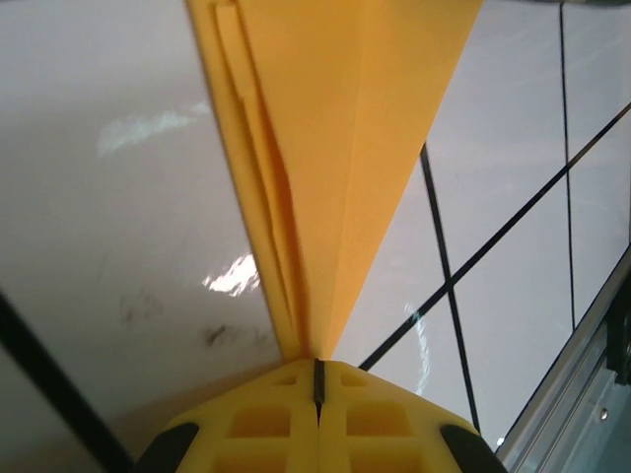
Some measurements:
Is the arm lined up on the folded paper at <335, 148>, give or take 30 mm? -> No
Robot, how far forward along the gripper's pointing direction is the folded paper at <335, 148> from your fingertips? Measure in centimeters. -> The forward offset of the folded paper at <335, 148> from the gripper's fingertips along the gripper's axis is 1.9 cm.
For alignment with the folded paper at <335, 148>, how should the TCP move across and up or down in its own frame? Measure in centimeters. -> The sideways and vertical offset from the gripper's axis to the folded paper at <335, 148> is 0.3 cm to the right and 5.1 cm up.
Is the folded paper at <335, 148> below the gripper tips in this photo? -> No.
